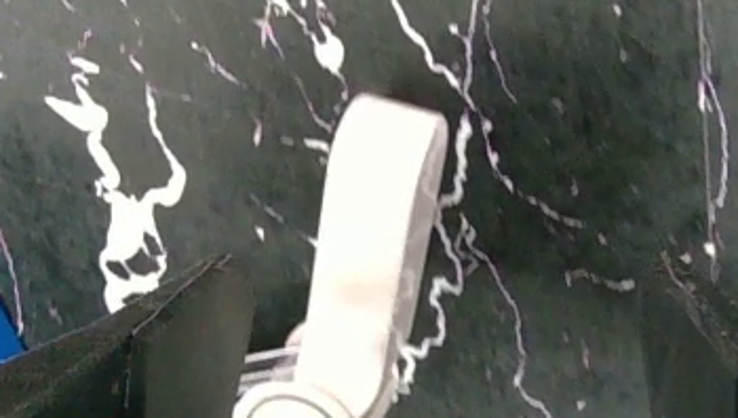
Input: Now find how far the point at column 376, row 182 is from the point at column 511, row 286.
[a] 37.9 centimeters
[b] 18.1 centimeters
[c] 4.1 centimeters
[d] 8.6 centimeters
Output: c
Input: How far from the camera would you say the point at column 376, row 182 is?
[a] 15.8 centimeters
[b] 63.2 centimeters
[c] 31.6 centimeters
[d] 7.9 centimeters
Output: a
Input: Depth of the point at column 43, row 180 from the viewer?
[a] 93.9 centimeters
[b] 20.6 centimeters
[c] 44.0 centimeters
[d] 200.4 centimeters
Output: b
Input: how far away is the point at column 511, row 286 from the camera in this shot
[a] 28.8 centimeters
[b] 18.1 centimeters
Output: b
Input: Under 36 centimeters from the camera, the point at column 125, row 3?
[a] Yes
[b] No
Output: a
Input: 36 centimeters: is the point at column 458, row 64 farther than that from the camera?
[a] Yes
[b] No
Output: b
